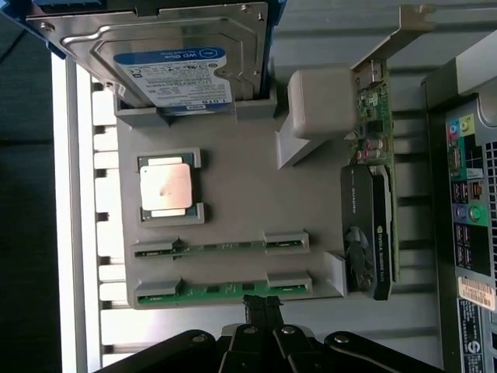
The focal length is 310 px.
Input: After the wrist spins the camera half a turn around its viewing axis, where would the hard drive be relative to the graphics card seen at column 370, row 225: left or right?
Output: Right.
Input: Taking max over x of the image's centre point and the CPU chip seen at column 164, row 186, which would be picked, the object or the centre?
Output: The centre.
Input: If one arm comes in from the left edge of the photo and another from the right, which arm is nearer to the graphics card seen at column 370, row 225, left or right?
Output: Right.
Input: If the robot was trying to centre the CPU chip seen at column 164, row 186, did its aim overshoot to the left?
Output: No.
